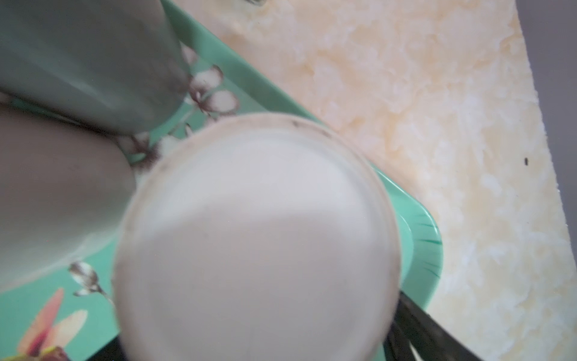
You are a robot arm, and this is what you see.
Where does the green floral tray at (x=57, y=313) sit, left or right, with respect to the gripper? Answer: Left.
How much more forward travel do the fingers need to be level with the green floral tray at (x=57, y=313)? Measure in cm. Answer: 1.5 cm.
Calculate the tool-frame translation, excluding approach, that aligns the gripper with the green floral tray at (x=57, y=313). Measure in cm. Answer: Left: 13.8 cm, down: 4.4 cm.
